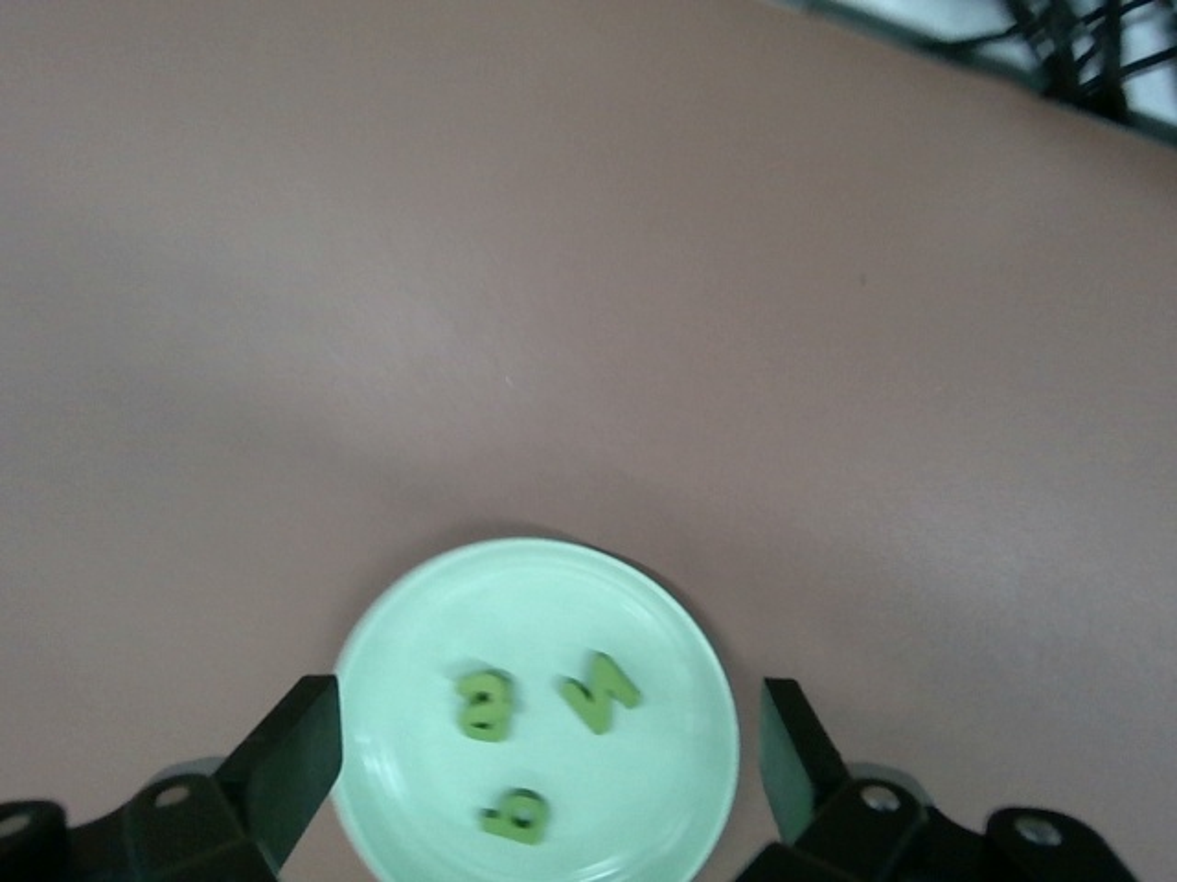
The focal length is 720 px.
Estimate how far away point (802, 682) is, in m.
0.362
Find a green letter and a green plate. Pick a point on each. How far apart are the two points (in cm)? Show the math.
Green letter: pixel (591, 699), depth ≈ 35.9 cm
Green plate: pixel (618, 803), depth ≈ 36.0 cm
Difference in the image plane ≈ 5.6 cm
Depth difference = 36.0 - 35.9 = 0.1 cm
Total distance = √(difference in the image plane² + depth difference²) = √(5.6² + 0.1²) = 5.6 cm
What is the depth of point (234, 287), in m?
0.378
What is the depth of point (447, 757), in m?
0.366
